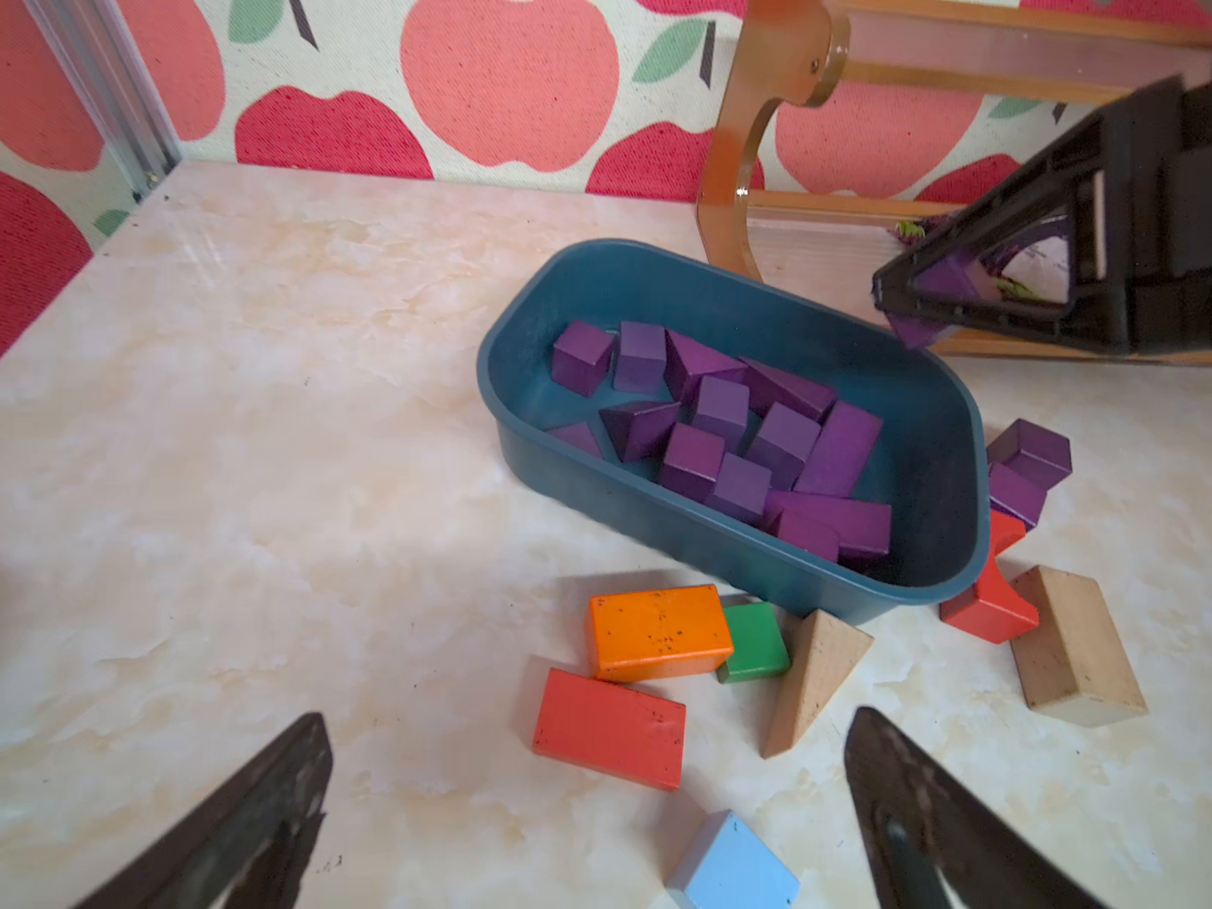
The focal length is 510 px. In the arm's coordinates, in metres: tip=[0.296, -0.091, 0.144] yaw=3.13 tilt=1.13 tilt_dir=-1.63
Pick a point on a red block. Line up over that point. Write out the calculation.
Red block: pixel (613, 730)
Where the gripper would land: (549, 803)
Offset right in the picture ≈ 0.025 m
Offset up in the picture ≈ 0.021 m
Picture right, in the arm's axes = (cos(yaw), sin(yaw)) = (cos(3.13), sin(3.13)) = (-1.000, 0.012)
Picture up, in the arm's axes = (-sin(yaw), cos(yaw)) = (-0.012, -1.000)
Move = offset right * picture right + offset up * picture up = 0.025 * (-1.000, 0.012) + 0.021 * (-0.012, -1.000) = (-0.025, -0.021) m
New position = tip + move = (0.296, -0.091) + (-0.025, -0.021) = (0.271, -0.112) m
Length of the move = sqrt((-0.025)^2 + (-0.021)^2) = 0.033 m
Lined up already (within 0.02 m)? 0.033 >= 0.02, so no
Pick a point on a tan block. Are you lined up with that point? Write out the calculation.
Tan block: pixel (1078, 679)
Where the gripper would land: (549, 803)
Offset right in the picture ≈ 0.228 m
Offset up in the picture ≈ 0.040 m
Picture right, in the arm's axes = (cos(yaw), sin(yaw)) = (cos(3.13), sin(3.13)) = (-1.000, 0.012)
Picture up, in the arm's axes = (-sin(yaw), cos(yaw)) = (-0.012, -1.000)
Move = offset right * picture right + offset up * picture up = 0.228 * (-1.000, 0.012) + 0.040 * (-0.012, -1.000) = (-0.228, -0.037) m
New position = tip + move = (0.296, -0.091) + (-0.228, -0.037) = (0.068, -0.128) m
Length of the move = sqrt((-0.228)^2 + (-0.037)^2) = 0.231 m
Lined up (within 0.02 m)? 0.231 >= 0.02, so no
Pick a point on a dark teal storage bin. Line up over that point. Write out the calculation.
Dark teal storage bin: pixel (603, 282)
Where the gripper would land: (549, 803)
Offset right in the picture ≈ 0.023 m
Offset up in the picture ≈ 0.256 m
Picture right, in the arm's axes = (cos(yaw), sin(yaw)) = (cos(3.13), sin(3.13)) = (-1.000, 0.012)
Picture up, in the arm's axes = (-sin(yaw), cos(yaw)) = (-0.012, -1.000)
Move = offset right * picture right + offset up * picture up = 0.023 * (-1.000, 0.012) + 0.256 * (-0.012, -1.000) = (-0.026, -0.256) m
New position = tip + move = (0.296, -0.091) + (-0.026, -0.256) = (0.270, -0.347) m
Length of the move = sqrt((-0.026)^2 + (-0.256)^2) = 0.257 m
Lined up already (within 0.02 m)? 0.257 >= 0.02, so no
